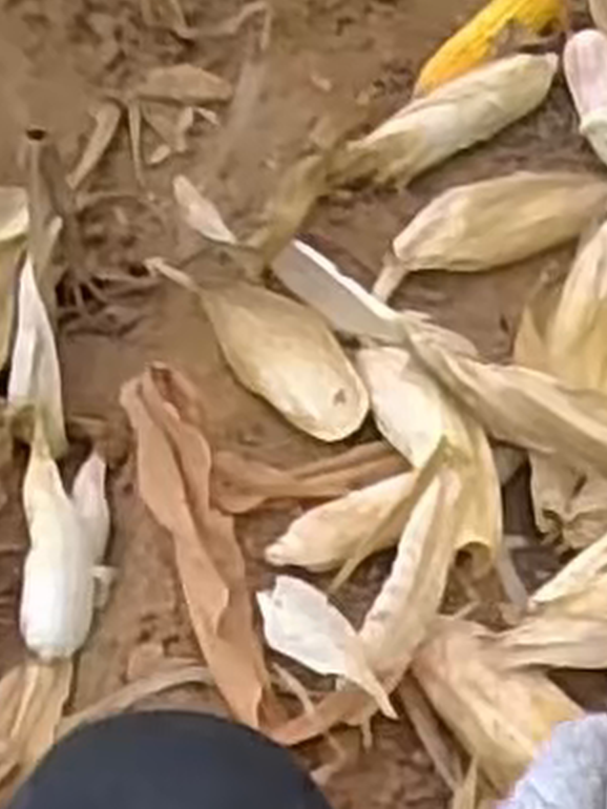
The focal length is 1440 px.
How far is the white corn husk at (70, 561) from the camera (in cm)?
107.0
